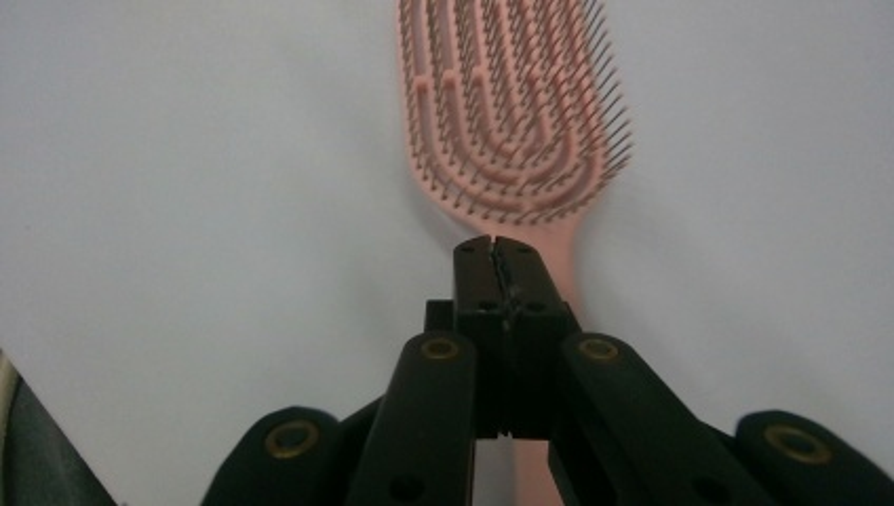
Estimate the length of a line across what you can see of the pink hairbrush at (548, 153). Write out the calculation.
Actual span ≈ 8.1 cm
Edges: (410, 160), (629, 150)
Span in pixels = √((629 − 410)² + (160 − 150)²) = 219 px
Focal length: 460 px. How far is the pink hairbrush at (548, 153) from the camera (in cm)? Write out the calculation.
Depth = focal length × actual span ÷ span in pixels = 460 × 8.1 ÷ 219 = 17.0 cm
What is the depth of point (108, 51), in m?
0.159
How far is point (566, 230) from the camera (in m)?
0.149
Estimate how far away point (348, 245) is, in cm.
15.3
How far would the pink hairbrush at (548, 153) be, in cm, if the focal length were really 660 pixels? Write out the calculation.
Depth = focal length × actual span ÷ span in pixels = 660 × 8.1 ÷ 219 = 24.4 cm
